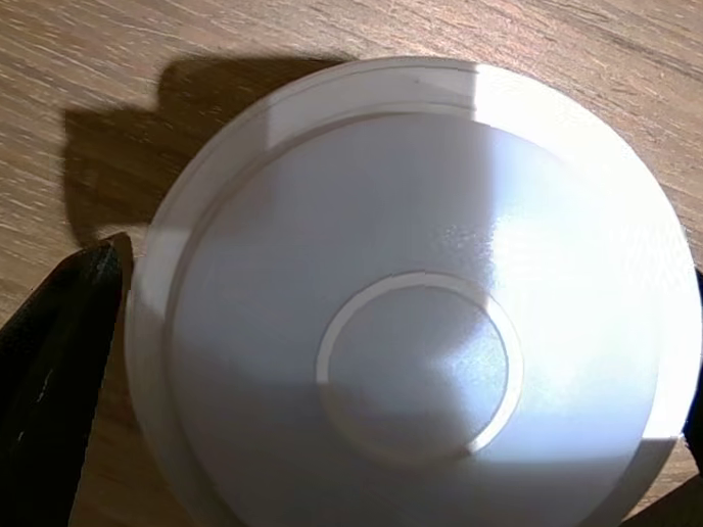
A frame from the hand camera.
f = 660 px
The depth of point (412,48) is 5 inches.
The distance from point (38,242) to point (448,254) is 4 inches.
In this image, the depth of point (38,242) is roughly 6 inches.
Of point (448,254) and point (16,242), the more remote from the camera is point (16,242).
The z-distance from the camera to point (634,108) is 6 inches.
